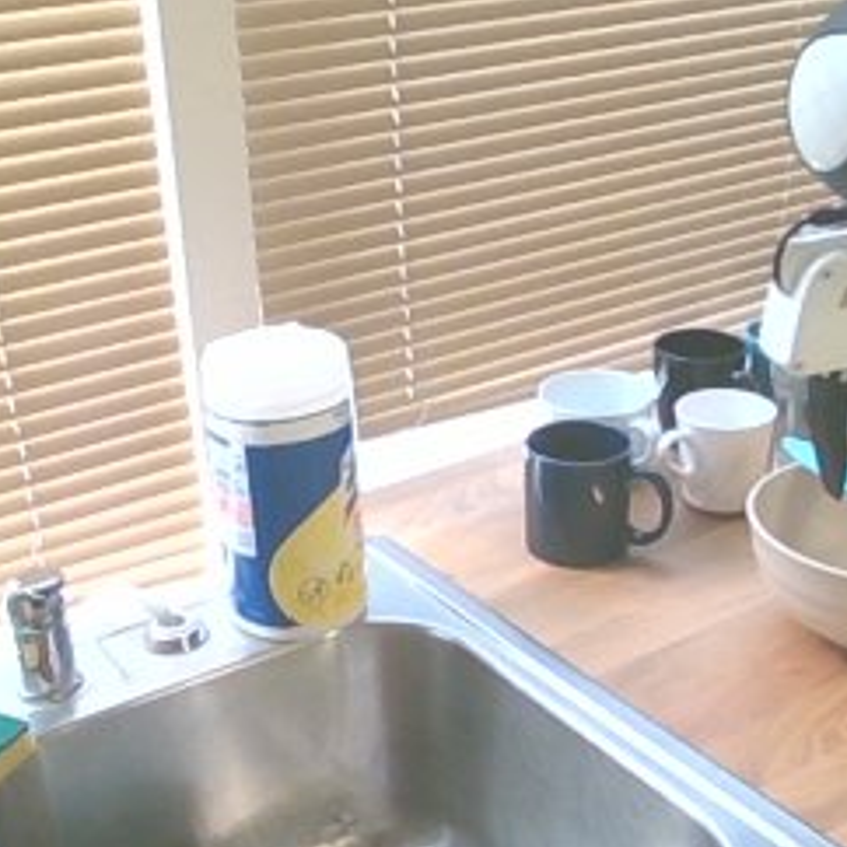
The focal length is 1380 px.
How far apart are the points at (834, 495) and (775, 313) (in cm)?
13.8
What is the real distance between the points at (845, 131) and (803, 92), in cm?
3.4
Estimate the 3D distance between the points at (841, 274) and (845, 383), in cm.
7.6
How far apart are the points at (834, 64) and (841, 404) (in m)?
0.252
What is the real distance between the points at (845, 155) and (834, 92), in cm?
2.9
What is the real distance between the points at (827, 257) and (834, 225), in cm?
2.2
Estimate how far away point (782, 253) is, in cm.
77.9
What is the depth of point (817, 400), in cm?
84.0
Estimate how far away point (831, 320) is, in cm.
79.1
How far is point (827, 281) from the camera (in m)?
0.778
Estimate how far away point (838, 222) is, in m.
0.779
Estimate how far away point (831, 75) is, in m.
0.644
